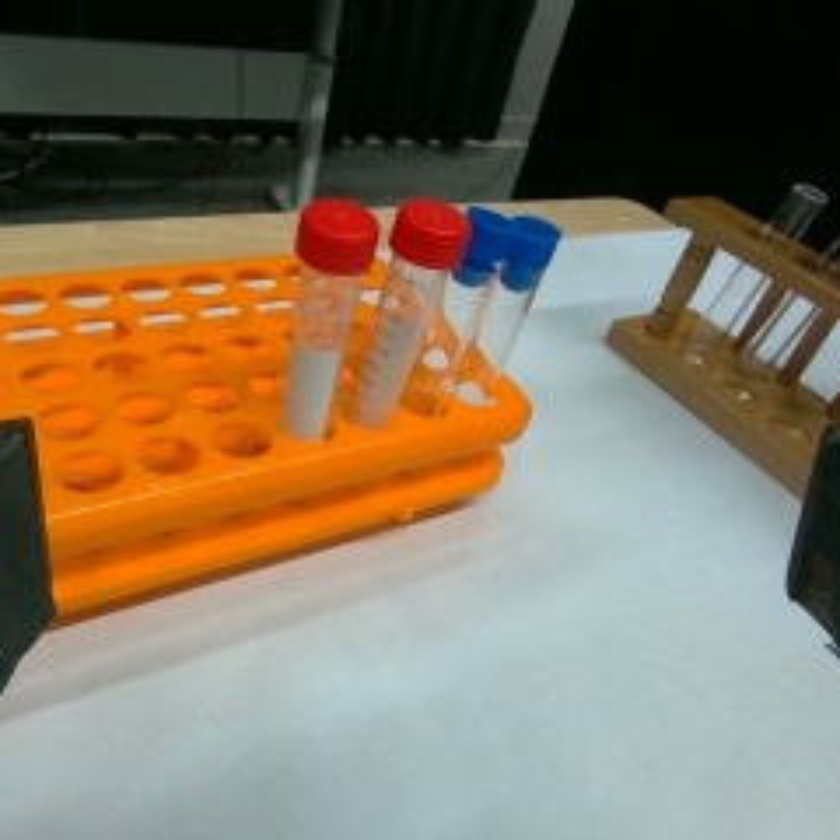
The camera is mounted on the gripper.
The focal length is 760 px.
(1) hey, in this photo is the orange rack seen at <138, 355> on the left or right side of the red cap seen at <334, 236>?
A) left
B) right
Solution: A) left
(2) To end up at the red cap seen at <334, 236>, should the wooden rack seen at <757, 404> be nudged left or right?
A) left
B) right
Solution: A) left
(3) in the photo, does the wooden rack seen at <757, 404> have to go down or up to get to the red cap seen at <334, 236>?
A) down
B) up
Solution: B) up
(4) In terms of width, is the red cap seen at <334, 236> larger than 0.01 metres?
A) Yes
B) No
Solution: A) Yes
(5) Tell me whether the wooden rack seen at <757, 404> has to head closer to the camera or farther from the camera to reach the orange rack seen at <138, 355>.
A) closer
B) farther
Solution: A) closer
(6) Relative to the camera, is the red cap seen at <334, 236> closer or farther than the wooden rack seen at <757, 404>?
A) farther
B) closer
Solution: B) closer
